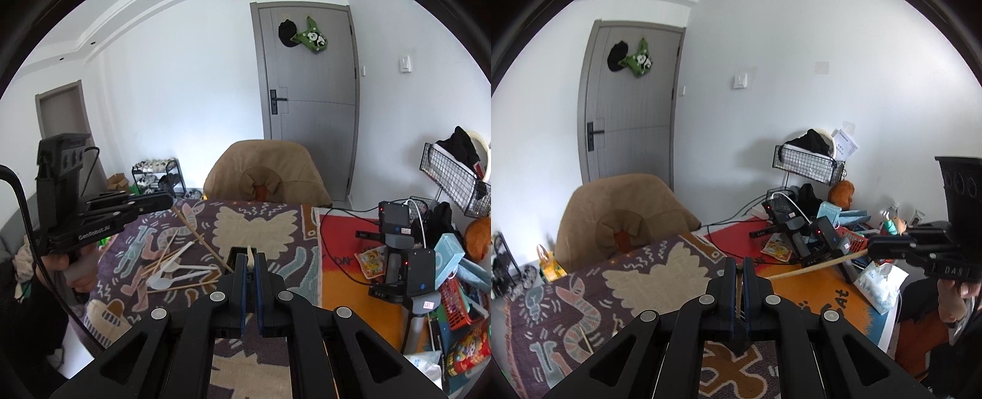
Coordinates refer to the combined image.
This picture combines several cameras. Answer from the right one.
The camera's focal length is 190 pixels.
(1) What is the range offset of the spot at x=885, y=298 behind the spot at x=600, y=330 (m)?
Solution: 0.089 m
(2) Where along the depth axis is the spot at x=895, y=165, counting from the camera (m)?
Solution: 0.490 m
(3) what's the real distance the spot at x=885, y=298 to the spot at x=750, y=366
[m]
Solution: 0.372 m
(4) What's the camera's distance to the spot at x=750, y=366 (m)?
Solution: 0.253 m
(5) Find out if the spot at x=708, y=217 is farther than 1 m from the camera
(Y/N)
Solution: Y
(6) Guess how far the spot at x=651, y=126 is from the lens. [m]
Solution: 1.388 m
